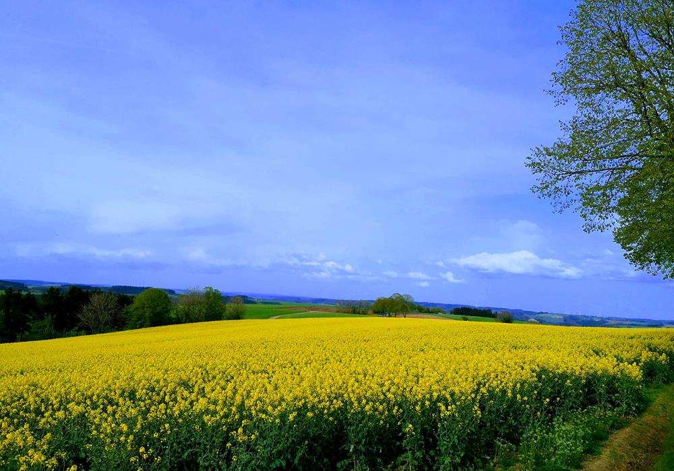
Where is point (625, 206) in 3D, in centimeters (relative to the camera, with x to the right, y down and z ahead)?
(1196, -121, 1747)

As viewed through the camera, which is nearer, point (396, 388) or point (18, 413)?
point (396, 388)

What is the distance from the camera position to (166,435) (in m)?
8.03

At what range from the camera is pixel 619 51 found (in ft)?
54.2

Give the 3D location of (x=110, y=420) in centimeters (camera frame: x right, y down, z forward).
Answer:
(-477, 389, 888)

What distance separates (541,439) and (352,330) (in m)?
20.1

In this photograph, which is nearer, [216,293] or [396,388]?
[396,388]

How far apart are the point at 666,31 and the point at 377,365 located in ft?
53.0

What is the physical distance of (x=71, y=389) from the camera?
12.4m

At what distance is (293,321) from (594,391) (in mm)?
35696

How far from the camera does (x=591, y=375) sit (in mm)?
12320

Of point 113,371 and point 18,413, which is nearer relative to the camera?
point 18,413

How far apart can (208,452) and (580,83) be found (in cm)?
1865

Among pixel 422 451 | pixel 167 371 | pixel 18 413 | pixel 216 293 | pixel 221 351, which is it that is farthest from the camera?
pixel 216 293

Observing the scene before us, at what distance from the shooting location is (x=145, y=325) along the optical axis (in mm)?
68062

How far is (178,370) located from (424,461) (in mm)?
9281

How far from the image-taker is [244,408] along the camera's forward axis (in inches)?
360

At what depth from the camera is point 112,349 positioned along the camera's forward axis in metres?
23.3

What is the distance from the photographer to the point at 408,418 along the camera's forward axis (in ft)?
28.0

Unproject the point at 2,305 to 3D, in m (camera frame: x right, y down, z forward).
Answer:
(-49.63, 10.45, 62.56)

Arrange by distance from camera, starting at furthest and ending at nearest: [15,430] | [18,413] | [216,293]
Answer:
1. [216,293]
2. [18,413]
3. [15,430]

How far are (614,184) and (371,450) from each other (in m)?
14.6

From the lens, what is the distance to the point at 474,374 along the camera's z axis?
11.3 meters
